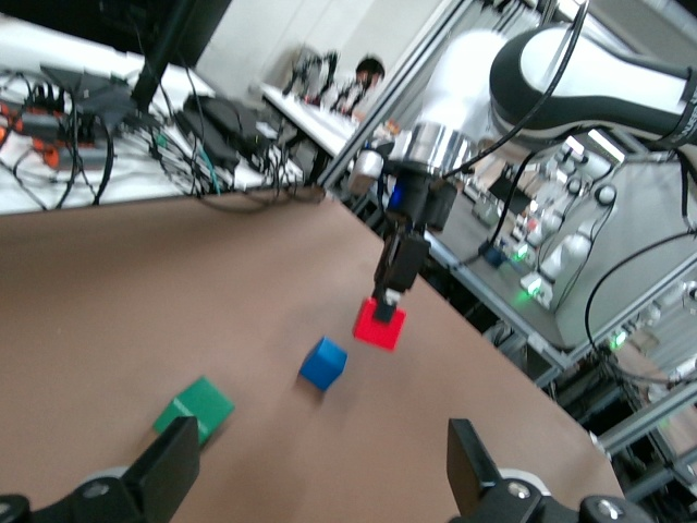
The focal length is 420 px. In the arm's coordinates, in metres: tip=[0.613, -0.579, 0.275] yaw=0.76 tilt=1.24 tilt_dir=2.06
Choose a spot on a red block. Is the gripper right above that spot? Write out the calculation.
Red block: at (371, 331)
Going straight down, the gripper lands: below the image
Gap right in the image ≈ 0.152 m
Gap up in the image ≈ 0.319 m
Image right, in the arm's axes = (cos(yaw), sin(yaw)) = (cos(0.76), sin(0.76)) = (0.725, 0.689)
Image up, in the arm's axes = (-sin(yaw), cos(yaw)) = (-0.689, 0.725)
Move = gap right × image right + gap up × image up = 0.152 × (0.725, 0.689) + 0.319 × (-0.689, 0.725) = (-0.110, 0.336) m
New position = tip + move = (0.613, -0.579) + (-0.110, 0.336) = (0.503, -0.243) m
Distance to move = √((-0.110)² + 0.336²) = 0.354 m
Lined up (within 0.02 m)? 0.354 ≥ 0.02, so no
